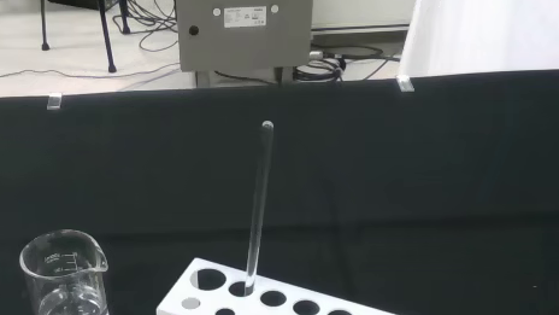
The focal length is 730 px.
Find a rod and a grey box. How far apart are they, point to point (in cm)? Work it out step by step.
Rod: at (268, 129), depth ≈ 49.9 cm
Grey box: at (223, 38), depth ≈ 245.8 cm
Gap in the image plane ≈ 65.9 cm
Depth gap = 245.8 - 49.9 = 195.9 cm
Distance = sqrt(gap in the image plane^2 + depth gap^2) = sqrt(65.9^2 + 195.9^2) = 206.7 cm
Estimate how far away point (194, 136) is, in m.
0.96
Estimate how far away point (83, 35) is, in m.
2.97
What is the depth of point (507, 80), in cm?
106.1
